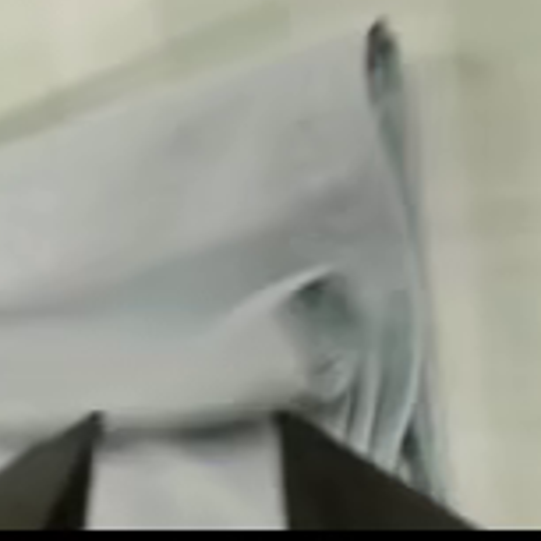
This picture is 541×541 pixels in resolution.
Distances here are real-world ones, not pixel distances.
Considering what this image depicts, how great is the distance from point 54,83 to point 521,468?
180mm

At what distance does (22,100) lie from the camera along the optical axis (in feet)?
0.89

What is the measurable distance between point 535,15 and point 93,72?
0.428ft

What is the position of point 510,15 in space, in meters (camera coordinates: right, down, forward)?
(0.054, -0.057, 0.190)

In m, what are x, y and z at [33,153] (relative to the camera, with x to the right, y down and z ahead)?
(-0.081, -0.040, 0.270)

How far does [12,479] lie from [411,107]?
127mm

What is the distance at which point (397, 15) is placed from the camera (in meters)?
0.20

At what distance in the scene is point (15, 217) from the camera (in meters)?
0.28

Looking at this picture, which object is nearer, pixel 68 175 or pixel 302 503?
pixel 302 503

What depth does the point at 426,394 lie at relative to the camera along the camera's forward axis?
21.8 cm

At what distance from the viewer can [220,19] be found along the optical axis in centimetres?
22.4

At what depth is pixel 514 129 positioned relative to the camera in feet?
0.64

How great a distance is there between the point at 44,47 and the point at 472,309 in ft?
0.52

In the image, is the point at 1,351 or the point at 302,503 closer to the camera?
the point at 302,503

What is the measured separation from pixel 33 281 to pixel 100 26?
9.1cm

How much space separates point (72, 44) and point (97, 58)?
1.2cm

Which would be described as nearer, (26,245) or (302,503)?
(302,503)

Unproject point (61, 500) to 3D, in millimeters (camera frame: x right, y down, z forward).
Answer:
(-39, 44, 149)

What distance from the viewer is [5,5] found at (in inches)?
10.41

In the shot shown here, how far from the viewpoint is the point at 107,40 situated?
24.6 centimetres

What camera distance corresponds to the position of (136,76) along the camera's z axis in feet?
0.80
